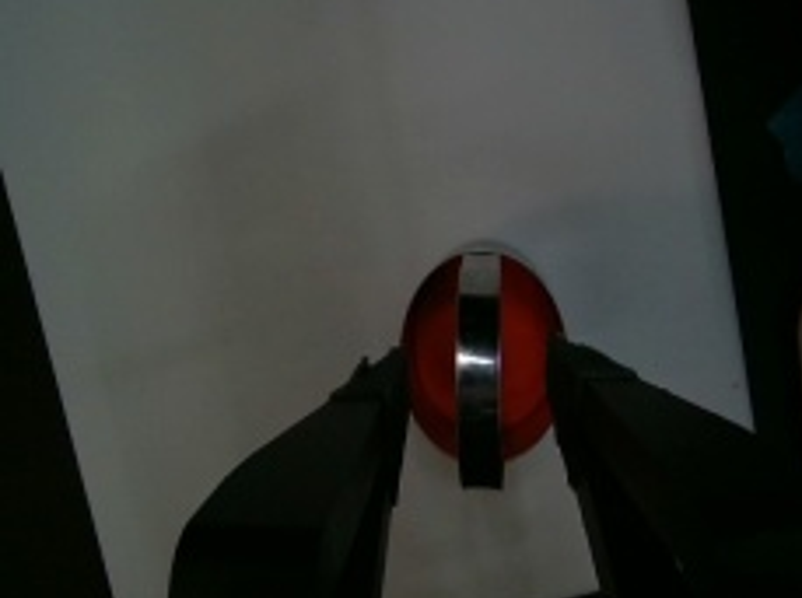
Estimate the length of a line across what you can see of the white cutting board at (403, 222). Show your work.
Actual size ≈ 24.4 cm
Opposite edges: (36, 282), (710, 172)
Size in the image = √((710 - 36)² + (282 - 172)²) = 683 px
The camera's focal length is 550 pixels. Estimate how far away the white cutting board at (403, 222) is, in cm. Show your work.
Depth = focal length · actual size / size in the image = 550 · 24.4 / 683 = 19.6 cm
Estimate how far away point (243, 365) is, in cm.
20.0
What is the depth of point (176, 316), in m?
0.20
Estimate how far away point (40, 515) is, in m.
0.23
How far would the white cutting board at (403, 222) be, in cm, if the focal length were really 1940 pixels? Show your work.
Depth = focal length · actual size / size in the image = 1940 · 24.4 / 683 = 69.3 cm
